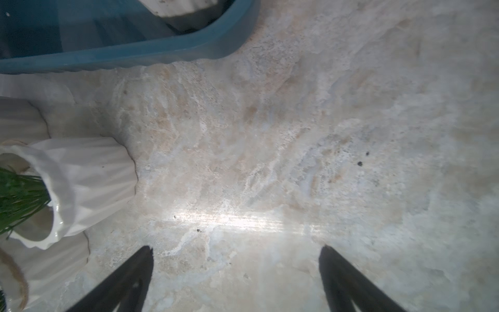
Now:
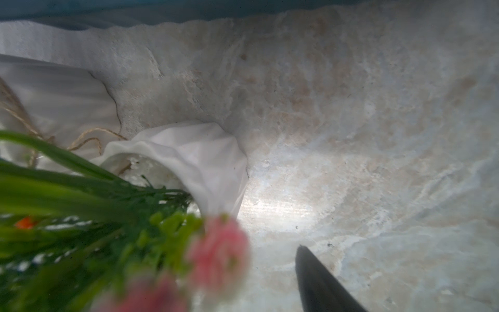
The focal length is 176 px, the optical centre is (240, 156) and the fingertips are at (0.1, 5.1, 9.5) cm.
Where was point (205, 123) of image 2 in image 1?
[102, 137]
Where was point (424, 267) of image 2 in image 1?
[261, 244]
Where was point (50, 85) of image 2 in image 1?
out of view
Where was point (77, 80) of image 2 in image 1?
[14, 108]
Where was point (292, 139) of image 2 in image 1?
[161, 148]
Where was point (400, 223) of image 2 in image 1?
[239, 209]
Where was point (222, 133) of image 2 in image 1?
[110, 144]
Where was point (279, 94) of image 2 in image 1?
[149, 117]
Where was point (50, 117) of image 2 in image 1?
out of view
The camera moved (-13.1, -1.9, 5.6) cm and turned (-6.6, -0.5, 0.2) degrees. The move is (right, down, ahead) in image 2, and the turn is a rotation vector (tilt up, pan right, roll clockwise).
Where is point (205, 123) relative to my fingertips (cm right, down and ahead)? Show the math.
In image 1: (102, 137)
Lens distortion: small
Corrected for the turn = (102, 137) rotated by (6.6, 0.5, -0.2) degrees = (102, 117)
Shift in x = 102 - 205 = -103 px
Pixels from centre = 102 - 240 = -138 px
Depth = (focal length · move right - pixels from centre · move ahead) / shift = (176 · (-13.1) - (-138) · 5.6) / (-103) = (-2305.6 - (-772.8)) / (-103) = -1532.8 / (-103) = 14.9 cm
Right of the camera ≈ -2.9 cm
Down from the camera ≈ -2.6 cm
From the fingertips = (right, down, depth) - fingertips = (-2.9, -2.6, 14.9) - (0.1, 5.1, 9.5) = (-3.0, -7.7, 5.4) cm
Would closing now pinch that exact spot? no
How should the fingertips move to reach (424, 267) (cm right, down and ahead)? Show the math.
In image 1: (261, 244)
Lens distortion: small
Corrected for the turn = (261, 244) rotated by (6.6, 0.5, -0.2) degrees = (262, 220)
Shift in x = 262 - 424 = -162 px
Pixels from centre = 262 - 240 = 22 px
Depth = (focal length · move right - pixels from centre · move ahead) / shift = (176 · (-13.1) - 22 · 5.6) / (-162) = (-2305.6 - 123.2) / (-162) = -2428.8 / (-162) = 15.0 cm
Right of the camera ≈ 15.8 cm
Down from the camera ≈ 8.8 cm
From the fingertips = (right, down, depth) - fingertips = (15.8, 8.8, 15.0) - (0.1, 5.1, 9.5) = (15.7, 3.7, 5.5) cm
Would closing now pinch that exact spot? no
